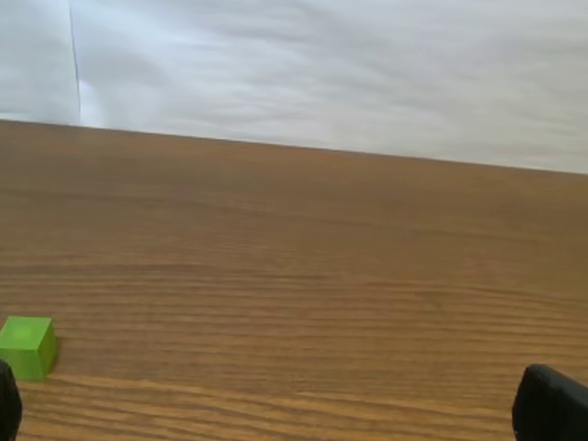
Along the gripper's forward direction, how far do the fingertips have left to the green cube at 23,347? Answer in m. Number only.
0.154
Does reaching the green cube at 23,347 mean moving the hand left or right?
left
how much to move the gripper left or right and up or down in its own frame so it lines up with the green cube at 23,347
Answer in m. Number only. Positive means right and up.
[-0.144, -0.124]
